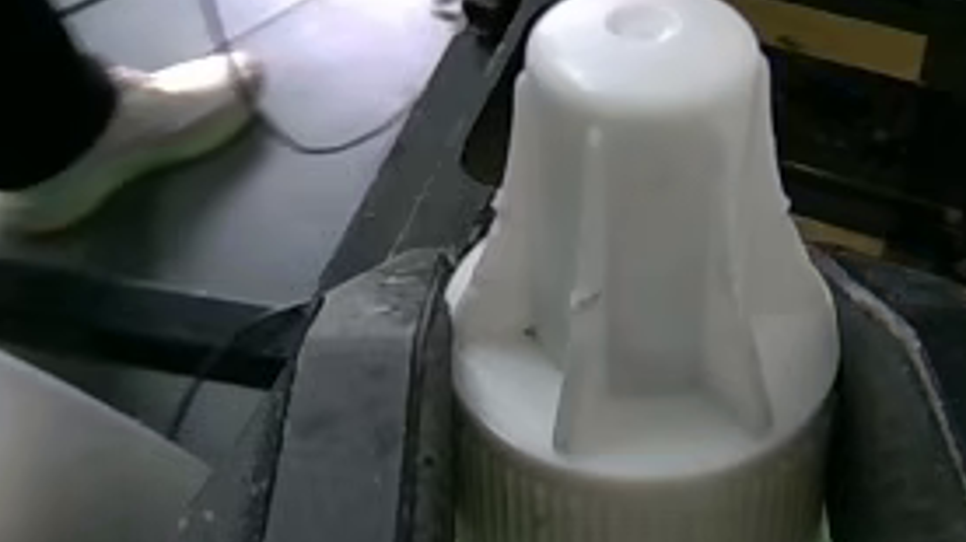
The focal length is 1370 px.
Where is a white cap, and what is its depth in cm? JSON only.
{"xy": [642, 305], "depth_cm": 8.1}
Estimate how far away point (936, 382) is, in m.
0.075
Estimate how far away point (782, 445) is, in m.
0.083
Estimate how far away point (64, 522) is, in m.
0.372
